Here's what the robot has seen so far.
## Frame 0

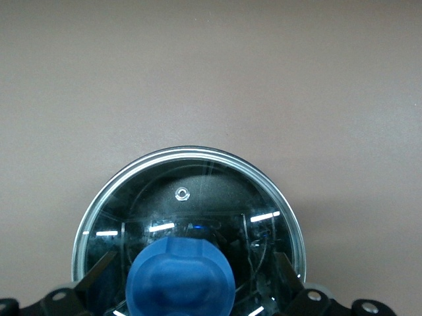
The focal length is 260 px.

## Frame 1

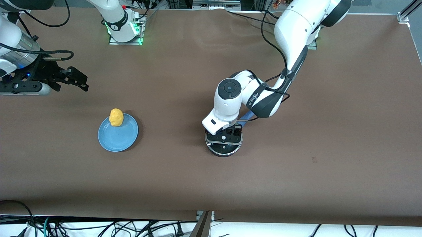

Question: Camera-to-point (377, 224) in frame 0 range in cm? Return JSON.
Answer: {"value_cm": 27.6}

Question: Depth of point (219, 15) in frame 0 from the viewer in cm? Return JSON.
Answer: {"value_cm": 29.2}

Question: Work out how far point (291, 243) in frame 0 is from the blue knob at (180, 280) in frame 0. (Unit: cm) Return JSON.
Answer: {"value_cm": 9.1}

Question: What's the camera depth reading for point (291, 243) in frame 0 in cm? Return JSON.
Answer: {"value_cm": 18.8}

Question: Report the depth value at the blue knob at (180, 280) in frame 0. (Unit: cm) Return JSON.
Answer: {"value_cm": 13.7}

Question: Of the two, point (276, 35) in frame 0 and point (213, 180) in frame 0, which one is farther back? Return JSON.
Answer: {"value": "point (276, 35) in frame 0"}

